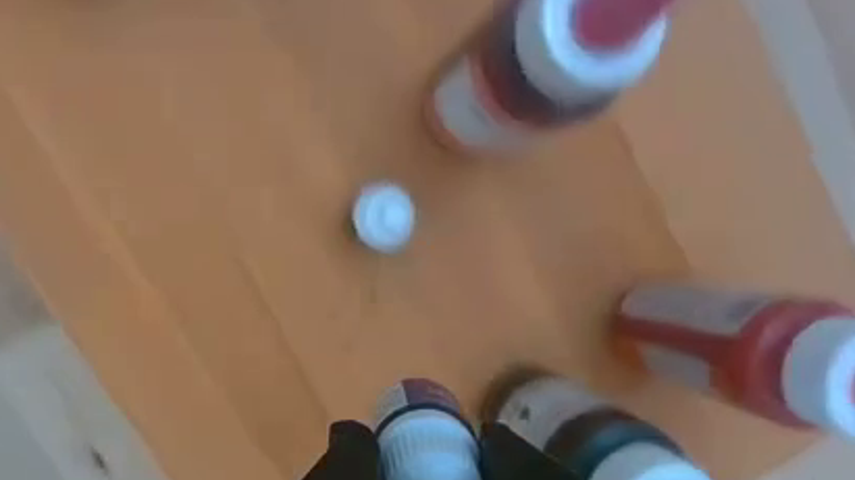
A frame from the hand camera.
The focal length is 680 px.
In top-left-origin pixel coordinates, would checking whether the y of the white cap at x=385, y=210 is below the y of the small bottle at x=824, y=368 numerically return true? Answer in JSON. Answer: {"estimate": "yes"}
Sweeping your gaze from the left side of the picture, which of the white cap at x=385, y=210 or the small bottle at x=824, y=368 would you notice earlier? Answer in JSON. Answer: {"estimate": "the white cap"}
